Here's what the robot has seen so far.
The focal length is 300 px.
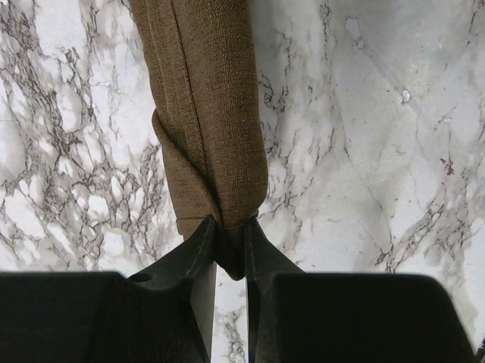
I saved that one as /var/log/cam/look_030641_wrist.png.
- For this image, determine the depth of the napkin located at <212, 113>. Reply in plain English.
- The napkin located at <212, 113> sits about 12.8 centimeters away.
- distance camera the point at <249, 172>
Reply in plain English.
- 13.0 centimeters from the camera.
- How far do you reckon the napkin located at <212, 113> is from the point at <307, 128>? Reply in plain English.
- About 10.1 centimeters, straight-line.
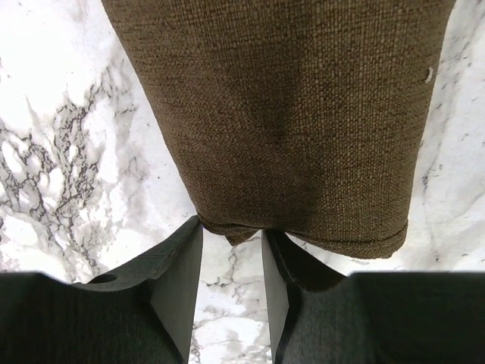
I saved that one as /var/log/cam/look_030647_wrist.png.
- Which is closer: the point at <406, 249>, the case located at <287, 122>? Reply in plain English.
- That would be the case located at <287, 122>.
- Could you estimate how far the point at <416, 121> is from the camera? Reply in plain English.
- Depth: 8.3 centimeters.
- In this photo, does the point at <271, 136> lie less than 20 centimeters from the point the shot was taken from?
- Yes.
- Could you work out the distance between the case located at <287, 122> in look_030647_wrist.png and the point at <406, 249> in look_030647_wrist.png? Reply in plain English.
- Around 10.6 centimeters, point to point.
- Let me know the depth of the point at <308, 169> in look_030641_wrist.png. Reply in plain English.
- That's 22.3 centimeters.
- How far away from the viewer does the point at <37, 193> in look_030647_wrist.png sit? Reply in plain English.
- Depth: 16.8 centimeters.
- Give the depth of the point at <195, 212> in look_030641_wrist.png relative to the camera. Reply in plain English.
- Somewhere near 16.1 centimeters.
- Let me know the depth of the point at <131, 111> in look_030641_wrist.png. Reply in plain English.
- Close to 23.2 centimeters.
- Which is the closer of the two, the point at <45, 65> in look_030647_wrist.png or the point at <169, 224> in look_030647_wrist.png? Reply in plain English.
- The point at <45, 65> in look_030647_wrist.png is closest.
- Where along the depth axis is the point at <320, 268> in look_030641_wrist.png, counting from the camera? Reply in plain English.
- It's roughly 26.0 centimeters from the lens.
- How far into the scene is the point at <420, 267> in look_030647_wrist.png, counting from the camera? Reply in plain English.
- 15.4 centimeters or so.
